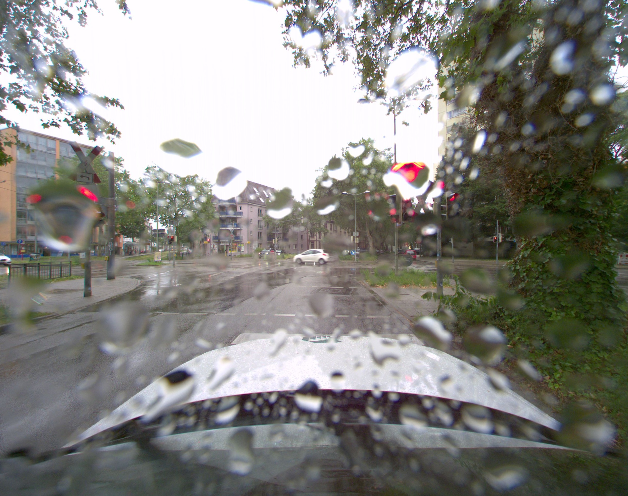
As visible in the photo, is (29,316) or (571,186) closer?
(29,316)

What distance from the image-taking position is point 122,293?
27.5 ft

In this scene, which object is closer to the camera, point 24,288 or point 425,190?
point 425,190

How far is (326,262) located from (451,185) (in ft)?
54.2

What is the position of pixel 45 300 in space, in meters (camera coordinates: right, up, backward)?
(-8.30, -1.63, -7.15)

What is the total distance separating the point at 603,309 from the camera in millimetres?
6023

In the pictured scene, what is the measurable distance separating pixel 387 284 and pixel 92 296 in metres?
10.2

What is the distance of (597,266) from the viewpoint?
2048 centimetres

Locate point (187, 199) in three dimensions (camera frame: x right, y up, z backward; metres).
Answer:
(-22.54, 7.91, -40.37)

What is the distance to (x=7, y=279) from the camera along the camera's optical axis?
1274 centimetres

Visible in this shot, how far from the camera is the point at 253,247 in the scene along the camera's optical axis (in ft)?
180

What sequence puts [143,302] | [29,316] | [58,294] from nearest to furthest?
1. [29,316]
2. [143,302]
3. [58,294]

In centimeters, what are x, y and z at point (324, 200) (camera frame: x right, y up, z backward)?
(85, 653, -3355)

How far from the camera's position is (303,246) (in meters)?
71.6

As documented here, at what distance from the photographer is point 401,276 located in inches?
428

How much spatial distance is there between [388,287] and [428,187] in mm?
3839

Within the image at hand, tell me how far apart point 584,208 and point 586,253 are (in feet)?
13.8

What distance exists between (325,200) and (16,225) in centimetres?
5498

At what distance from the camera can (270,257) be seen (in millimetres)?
30120

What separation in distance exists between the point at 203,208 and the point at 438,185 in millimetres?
36667

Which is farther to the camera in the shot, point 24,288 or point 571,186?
point 571,186

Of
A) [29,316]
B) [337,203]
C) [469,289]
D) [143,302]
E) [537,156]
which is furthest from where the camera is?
[337,203]

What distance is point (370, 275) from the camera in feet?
37.1
